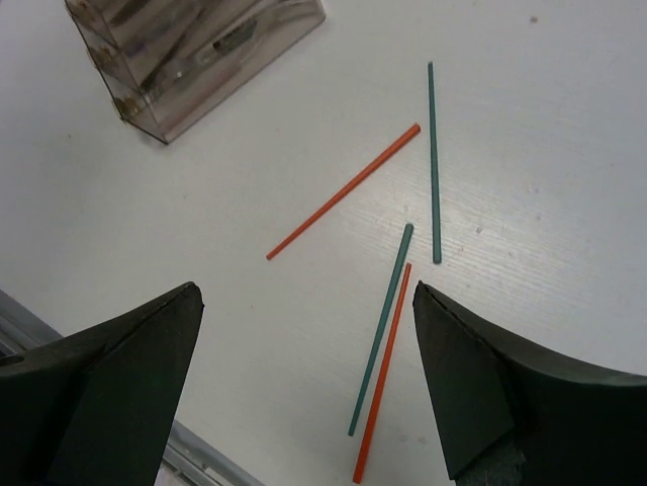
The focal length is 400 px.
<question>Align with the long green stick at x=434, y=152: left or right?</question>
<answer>Right, I think.</answer>
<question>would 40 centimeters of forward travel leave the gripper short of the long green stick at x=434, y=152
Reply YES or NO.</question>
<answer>NO</answer>
